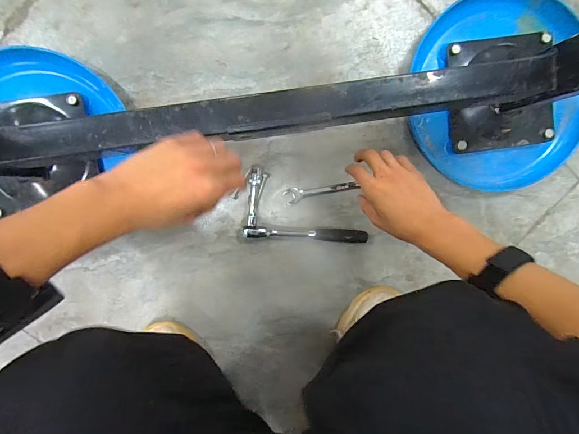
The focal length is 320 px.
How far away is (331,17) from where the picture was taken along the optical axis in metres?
0.491

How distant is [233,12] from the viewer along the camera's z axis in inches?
18.91

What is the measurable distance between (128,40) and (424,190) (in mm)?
466

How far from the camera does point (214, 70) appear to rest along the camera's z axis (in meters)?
0.486

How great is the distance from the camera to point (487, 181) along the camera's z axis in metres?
0.524

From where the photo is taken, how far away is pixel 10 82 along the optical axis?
445 millimetres

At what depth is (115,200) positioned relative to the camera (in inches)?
10.19

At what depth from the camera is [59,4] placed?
46.8cm

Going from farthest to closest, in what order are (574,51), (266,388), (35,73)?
(266,388) > (35,73) > (574,51)

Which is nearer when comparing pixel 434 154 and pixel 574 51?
pixel 574 51

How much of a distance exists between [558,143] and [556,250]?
177 millimetres

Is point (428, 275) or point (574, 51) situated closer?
point (574, 51)

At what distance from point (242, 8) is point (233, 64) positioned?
81 millimetres

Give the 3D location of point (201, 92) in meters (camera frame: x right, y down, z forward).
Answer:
(-0.133, -0.188, 0.490)

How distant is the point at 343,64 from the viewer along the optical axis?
1.633 ft

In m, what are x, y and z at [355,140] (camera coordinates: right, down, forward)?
(0.104, -0.121, 0.513)

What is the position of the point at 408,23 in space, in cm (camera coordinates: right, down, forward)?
(18.3, -29.7, 50.1)

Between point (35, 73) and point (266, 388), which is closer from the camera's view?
point (35, 73)

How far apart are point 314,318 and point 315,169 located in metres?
0.249

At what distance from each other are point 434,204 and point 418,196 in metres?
0.019

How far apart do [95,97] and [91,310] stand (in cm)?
32.9

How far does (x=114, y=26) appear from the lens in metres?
0.474

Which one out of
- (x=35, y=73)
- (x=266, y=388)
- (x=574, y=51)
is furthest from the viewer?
(x=266, y=388)
